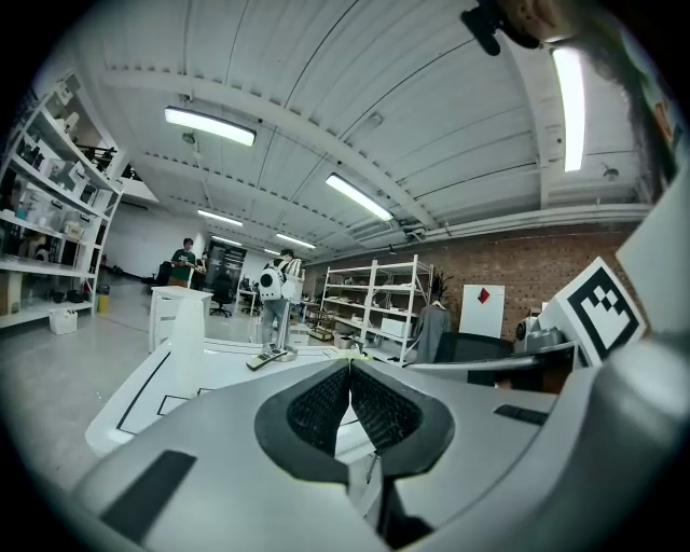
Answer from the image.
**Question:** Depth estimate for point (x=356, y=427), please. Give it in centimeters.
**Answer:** It's 30.4 cm away.

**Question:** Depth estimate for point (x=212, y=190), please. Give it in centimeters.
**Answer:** It's 280.2 cm away.

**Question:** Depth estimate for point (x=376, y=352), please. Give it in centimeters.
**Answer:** It's 291.2 cm away.

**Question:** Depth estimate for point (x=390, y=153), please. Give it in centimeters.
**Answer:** It's 168.1 cm away.

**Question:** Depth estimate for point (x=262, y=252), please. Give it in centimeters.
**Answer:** It's 536.3 cm away.

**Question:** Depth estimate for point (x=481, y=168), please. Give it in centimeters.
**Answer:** It's 144.3 cm away.

